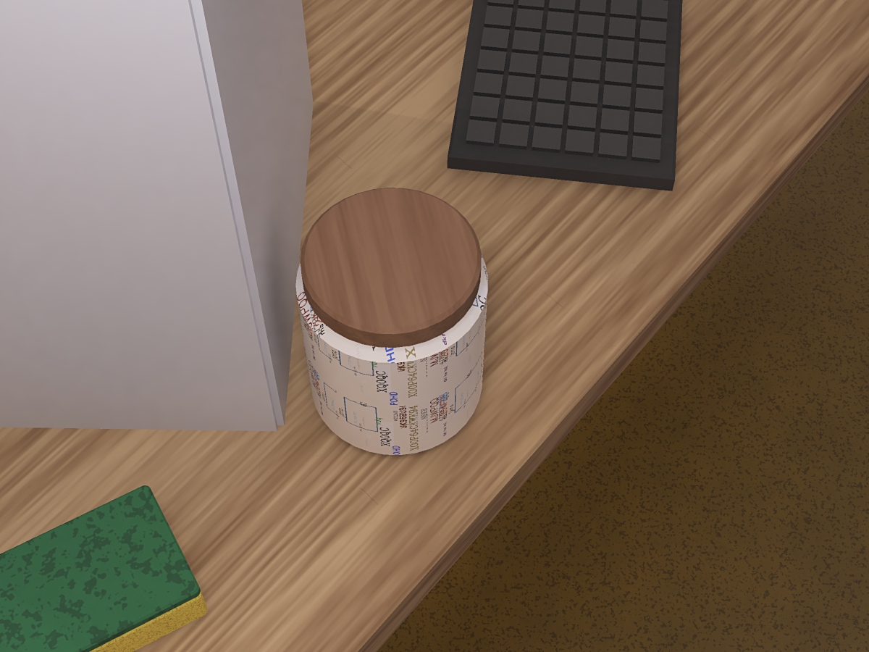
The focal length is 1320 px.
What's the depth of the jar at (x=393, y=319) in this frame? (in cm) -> About 57.6 centimeters.
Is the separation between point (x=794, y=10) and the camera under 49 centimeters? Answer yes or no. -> No.
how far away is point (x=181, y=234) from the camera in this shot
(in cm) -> About 53.7 centimeters.
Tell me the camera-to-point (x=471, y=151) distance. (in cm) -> About 75.9 centimeters.
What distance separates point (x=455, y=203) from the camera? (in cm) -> About 75.6 centimeters.
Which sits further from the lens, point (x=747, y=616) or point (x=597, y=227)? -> Point (x=747, y=616).
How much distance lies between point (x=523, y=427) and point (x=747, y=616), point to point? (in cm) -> About 68.4 centimeters.
